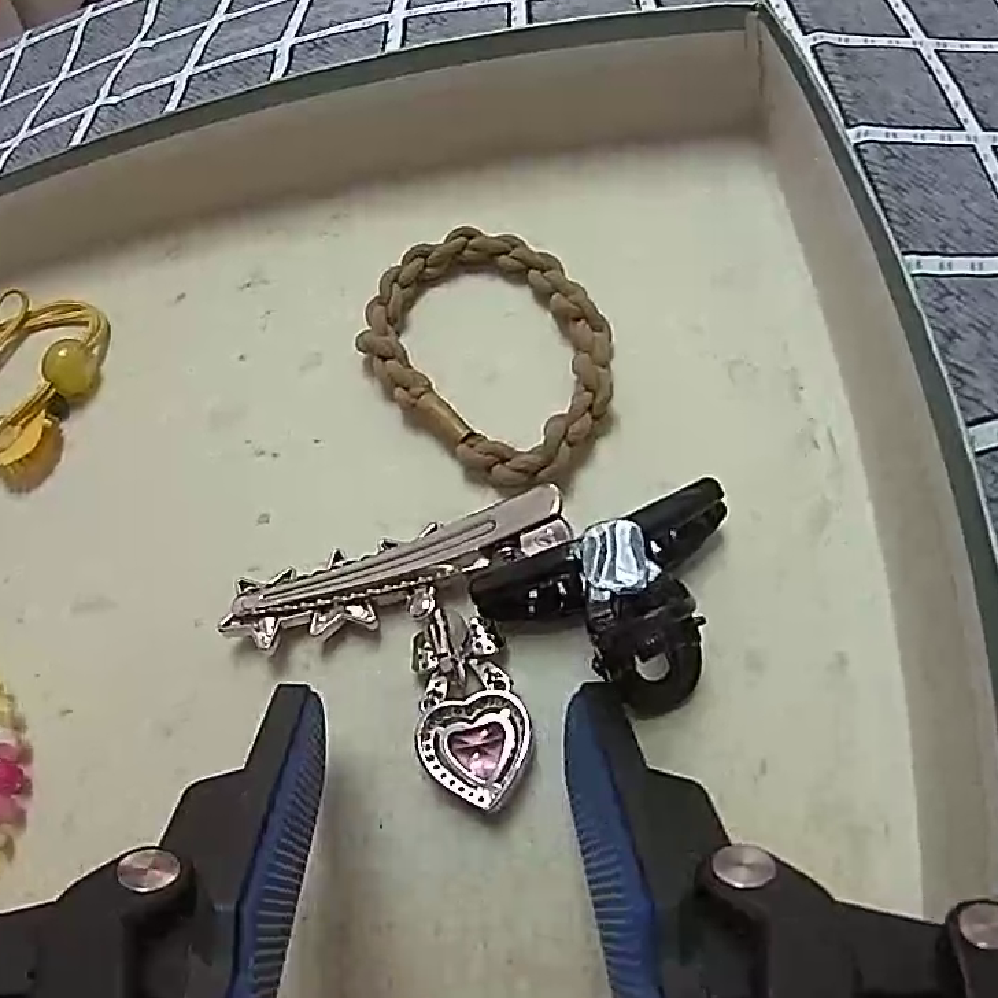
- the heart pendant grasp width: 0.7 inches
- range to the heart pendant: 5.1 inches
